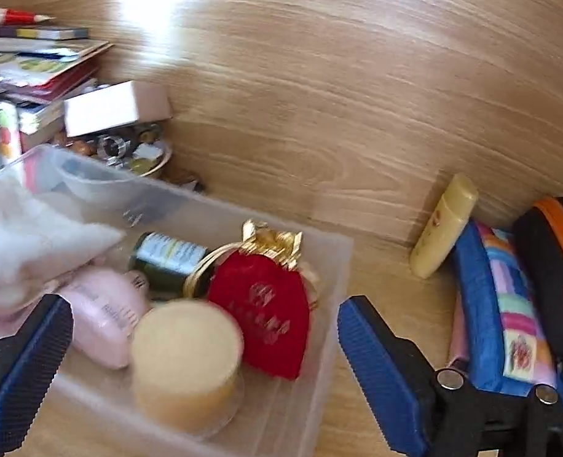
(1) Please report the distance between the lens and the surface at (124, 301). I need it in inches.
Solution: The camera is 7.5 in from the surface at (124, 301).
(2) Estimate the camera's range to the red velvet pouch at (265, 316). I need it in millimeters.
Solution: Looks like 220 mm.
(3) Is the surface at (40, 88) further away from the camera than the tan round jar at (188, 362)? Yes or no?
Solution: Yes.
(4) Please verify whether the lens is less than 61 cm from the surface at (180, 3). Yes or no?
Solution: Yes.
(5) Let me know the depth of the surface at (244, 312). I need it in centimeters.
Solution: Roughly 22.2 cm.
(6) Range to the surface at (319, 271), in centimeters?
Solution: 26.2 cm from the camera.
